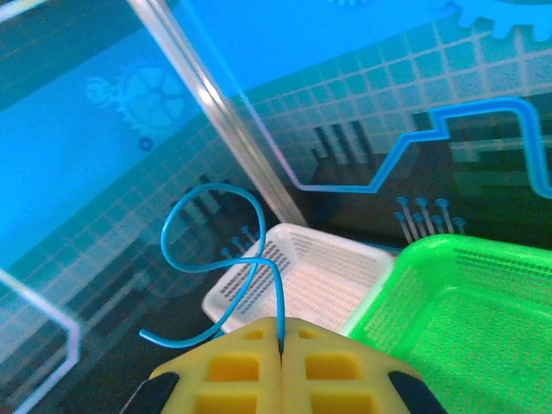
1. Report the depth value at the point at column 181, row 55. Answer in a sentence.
It's roughly 67.8 centimeters from the lens.
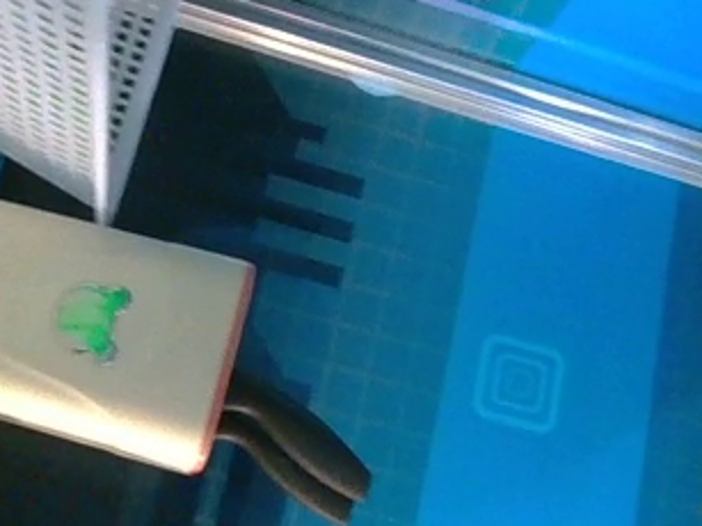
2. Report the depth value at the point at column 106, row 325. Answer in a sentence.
It's roughly 49.8 centimeters from the lens.
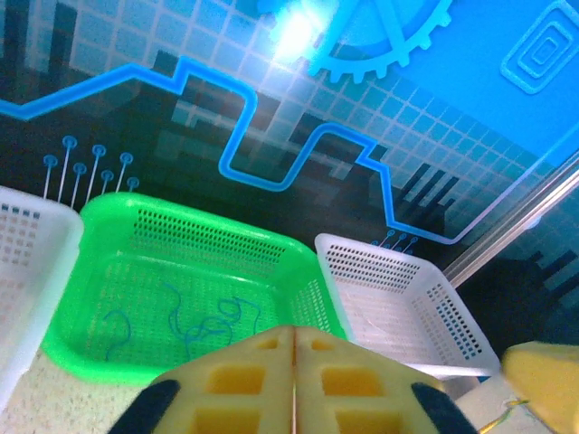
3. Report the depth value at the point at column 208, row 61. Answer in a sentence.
It's roughly 45.2 centimeters from the lens.
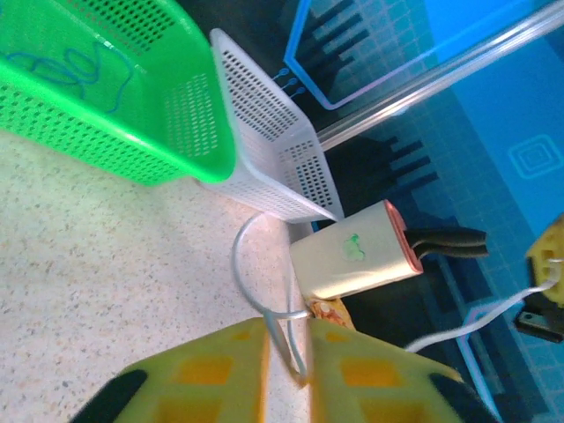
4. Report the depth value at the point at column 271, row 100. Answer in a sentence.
It's roughly 67.2 centimeters from the lens.
